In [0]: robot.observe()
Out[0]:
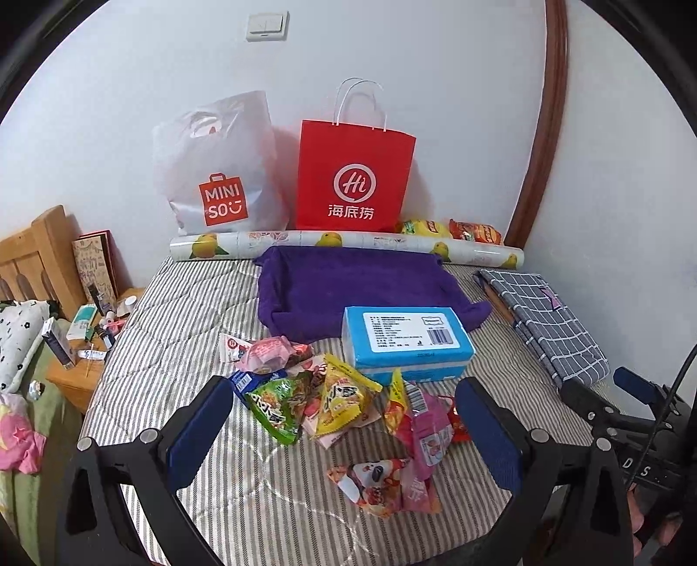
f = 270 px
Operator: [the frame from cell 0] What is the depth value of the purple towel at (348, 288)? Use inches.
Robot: 18
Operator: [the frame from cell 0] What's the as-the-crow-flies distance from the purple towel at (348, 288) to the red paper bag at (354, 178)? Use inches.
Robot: 9
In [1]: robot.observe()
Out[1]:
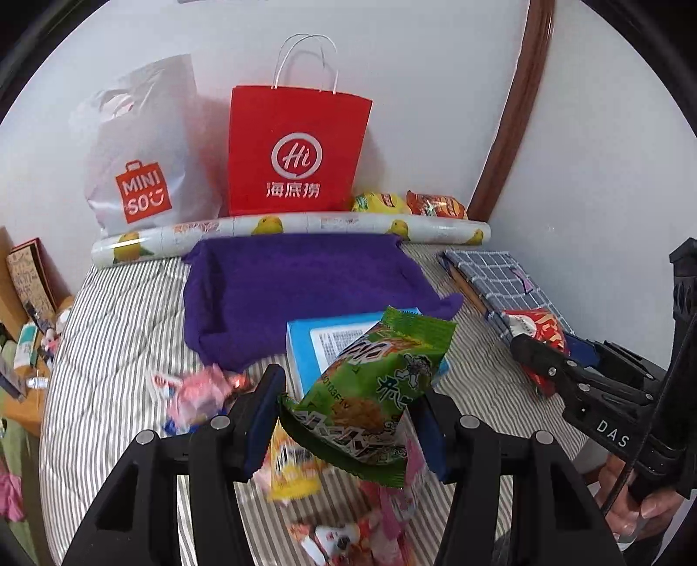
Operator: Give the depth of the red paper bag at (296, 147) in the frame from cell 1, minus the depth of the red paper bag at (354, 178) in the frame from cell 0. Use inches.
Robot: -4
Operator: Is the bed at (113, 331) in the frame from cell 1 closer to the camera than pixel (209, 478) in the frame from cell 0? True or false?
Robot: False
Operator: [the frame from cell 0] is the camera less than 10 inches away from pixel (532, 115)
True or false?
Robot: False
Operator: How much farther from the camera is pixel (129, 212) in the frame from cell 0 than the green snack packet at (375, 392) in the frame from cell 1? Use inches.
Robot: 17
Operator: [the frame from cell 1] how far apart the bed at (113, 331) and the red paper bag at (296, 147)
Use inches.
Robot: 15
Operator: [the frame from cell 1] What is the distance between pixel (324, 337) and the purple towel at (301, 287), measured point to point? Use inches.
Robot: 6
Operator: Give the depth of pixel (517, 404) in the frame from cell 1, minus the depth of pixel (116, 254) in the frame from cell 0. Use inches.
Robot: -11
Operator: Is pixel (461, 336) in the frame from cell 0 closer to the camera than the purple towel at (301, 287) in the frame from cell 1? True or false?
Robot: True
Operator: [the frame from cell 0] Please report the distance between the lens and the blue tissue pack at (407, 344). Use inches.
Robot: 12
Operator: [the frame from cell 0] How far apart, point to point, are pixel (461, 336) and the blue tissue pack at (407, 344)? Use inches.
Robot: 3
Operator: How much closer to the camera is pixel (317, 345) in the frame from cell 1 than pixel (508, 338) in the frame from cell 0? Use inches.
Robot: 6
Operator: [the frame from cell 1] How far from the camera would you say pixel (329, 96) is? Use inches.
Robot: 13
